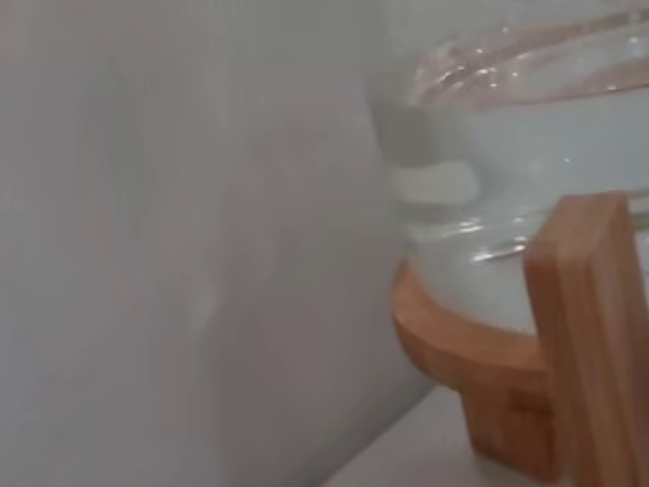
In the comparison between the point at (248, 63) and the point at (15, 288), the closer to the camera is the point at (15, 288).
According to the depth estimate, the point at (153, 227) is 37.4 centimeters from the camera.
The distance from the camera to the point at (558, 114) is 24.8 centimeters.
